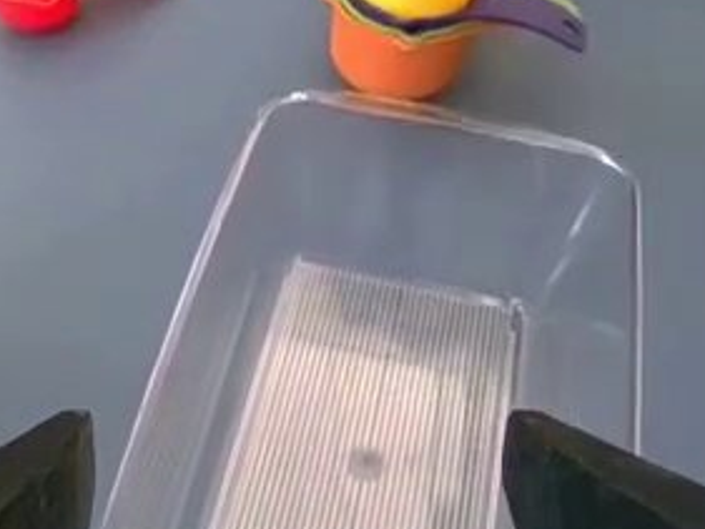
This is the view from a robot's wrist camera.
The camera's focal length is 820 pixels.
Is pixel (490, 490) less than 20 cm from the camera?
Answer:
No
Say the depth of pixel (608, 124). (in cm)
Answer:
50.3
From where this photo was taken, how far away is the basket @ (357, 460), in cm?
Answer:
35.5
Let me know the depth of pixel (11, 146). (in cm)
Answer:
44.3
